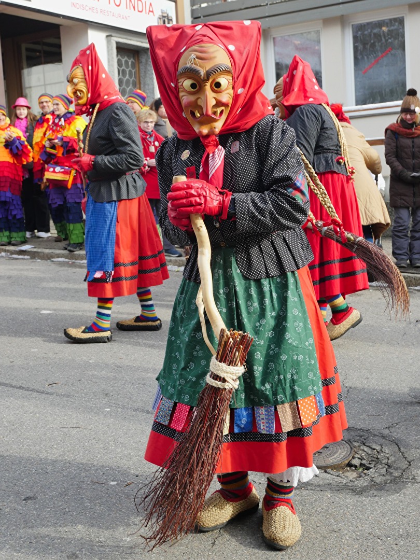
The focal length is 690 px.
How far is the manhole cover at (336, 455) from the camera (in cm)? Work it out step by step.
Opposite edges: (313, 462), (353, 451)
Physical size ≈ 20.2 cm
Apparent size = sqrt((353 - 313)^2 + (462 - 451)^2) = 41 px
Distance from the camera = focal length * physical size / apparent size = 690 * 20.2 / 41 = 340.0 cm
